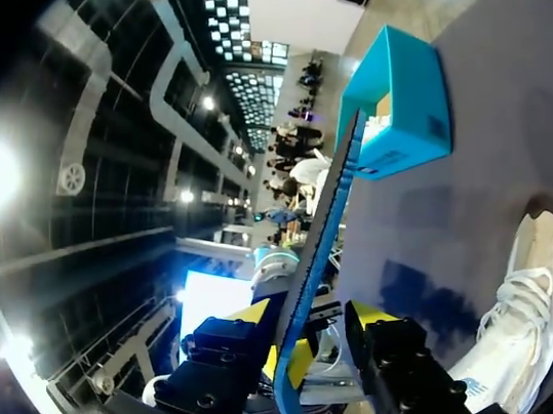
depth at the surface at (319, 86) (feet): 19.6
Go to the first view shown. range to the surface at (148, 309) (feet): 16.3
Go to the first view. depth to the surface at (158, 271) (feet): 18.1
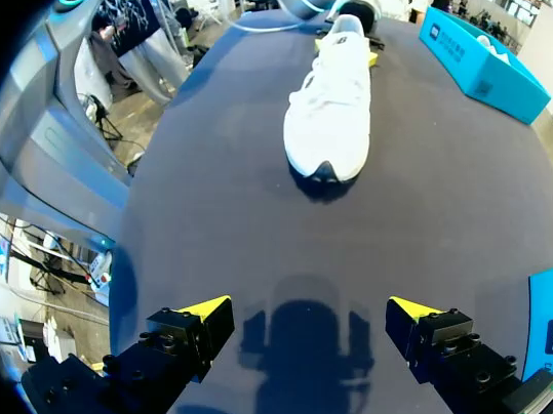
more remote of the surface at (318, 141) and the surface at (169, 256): surface at (169, 256)
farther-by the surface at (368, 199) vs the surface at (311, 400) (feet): 0.3
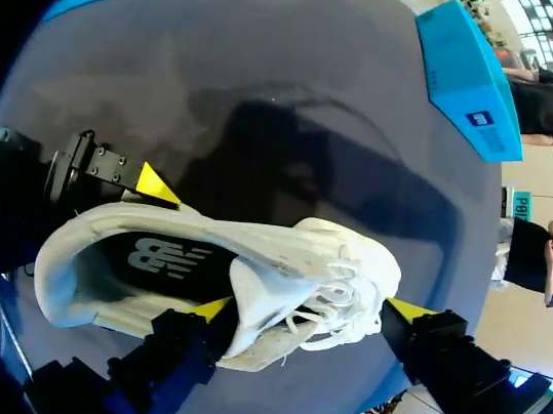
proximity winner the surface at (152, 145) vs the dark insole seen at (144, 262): dark insole seen at (144, 262)
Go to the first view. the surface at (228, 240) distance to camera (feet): 23.5
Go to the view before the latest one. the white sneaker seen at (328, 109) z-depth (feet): 0.7
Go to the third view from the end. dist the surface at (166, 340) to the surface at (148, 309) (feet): 4.7
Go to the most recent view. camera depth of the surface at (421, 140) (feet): 0.9
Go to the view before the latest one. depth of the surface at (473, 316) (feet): 0.5
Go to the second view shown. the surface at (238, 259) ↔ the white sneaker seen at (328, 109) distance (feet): 0.6
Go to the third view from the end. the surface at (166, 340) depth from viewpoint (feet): 17.8
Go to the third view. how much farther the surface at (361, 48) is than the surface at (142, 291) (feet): 0.3
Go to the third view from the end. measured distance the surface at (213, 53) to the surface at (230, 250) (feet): 21.4
